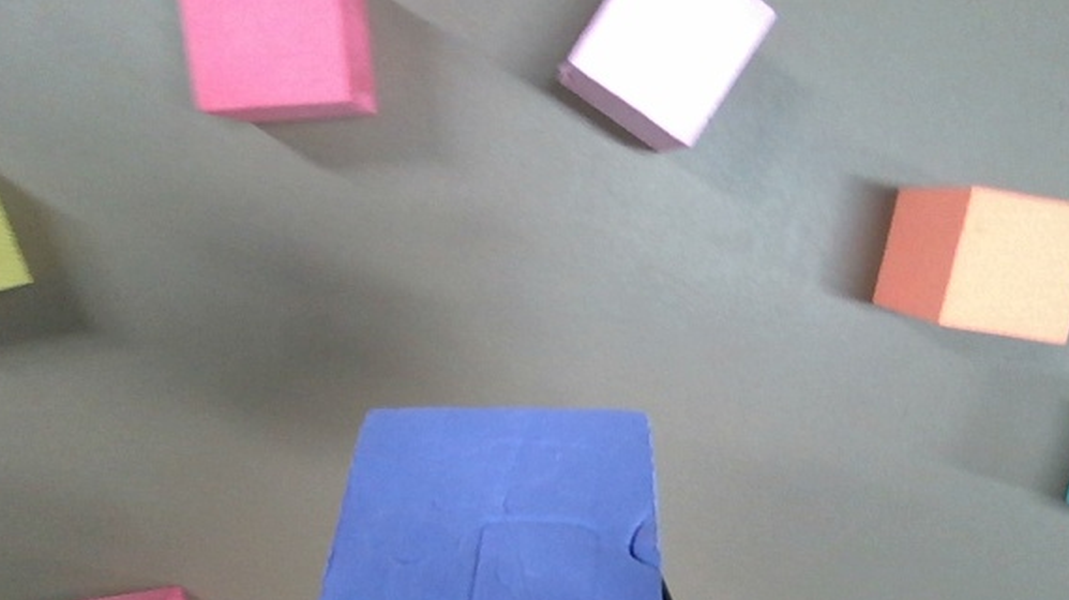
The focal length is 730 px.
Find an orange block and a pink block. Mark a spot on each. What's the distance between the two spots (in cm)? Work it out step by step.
Orange block: at (981, 259), depth ≈ 30.5 cm
Pink block: at (676, 30), depth ≈ 28.2 cm
Offset across the image ≈ 16.0 cm
Depth offset = 30.5 - 28.2 = 2.3 cm
Straight-line distance = √(offset across the image² + depth offset²) = √(16.0² + 2.3²) = 16.2 cm
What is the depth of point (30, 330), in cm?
35.1
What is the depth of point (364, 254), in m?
0.352
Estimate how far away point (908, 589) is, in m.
0.402
